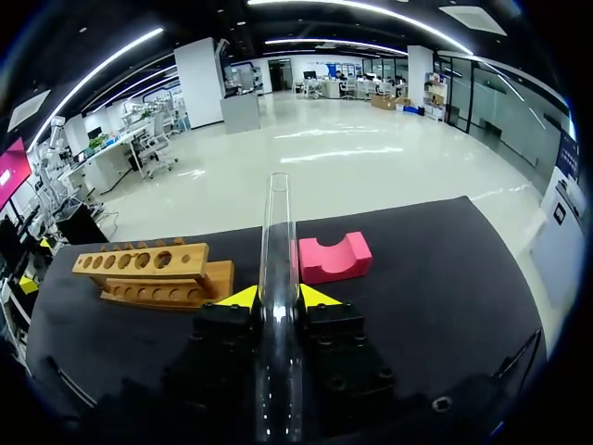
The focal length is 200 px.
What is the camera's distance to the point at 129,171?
2.890 meters

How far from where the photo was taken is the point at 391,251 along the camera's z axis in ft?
0.803

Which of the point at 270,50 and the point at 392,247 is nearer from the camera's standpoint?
the point at 392,247

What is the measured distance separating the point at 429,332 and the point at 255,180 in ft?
6.504

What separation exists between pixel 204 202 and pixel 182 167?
1.176 meters

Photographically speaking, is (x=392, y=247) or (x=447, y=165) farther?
(x=447, y=165)

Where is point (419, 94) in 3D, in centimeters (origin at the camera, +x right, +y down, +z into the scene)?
(400.2, -363.1, 393.5)

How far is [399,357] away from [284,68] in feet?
23.340

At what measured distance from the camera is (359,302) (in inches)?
7.71

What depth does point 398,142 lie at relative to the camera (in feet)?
8.665

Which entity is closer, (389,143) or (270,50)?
(389,143)

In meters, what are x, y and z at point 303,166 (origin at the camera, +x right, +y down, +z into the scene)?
(0.211, -0.560, 2.159)

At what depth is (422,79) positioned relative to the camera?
3.564 metres

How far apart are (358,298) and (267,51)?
710.1 cm

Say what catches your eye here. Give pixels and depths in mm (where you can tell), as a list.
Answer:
- pink block [334, 256]: 222 mm
- test tube [276, 232]

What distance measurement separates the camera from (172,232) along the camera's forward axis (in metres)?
1.483

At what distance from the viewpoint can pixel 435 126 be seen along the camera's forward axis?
11.314ft

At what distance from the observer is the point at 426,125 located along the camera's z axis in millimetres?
3440
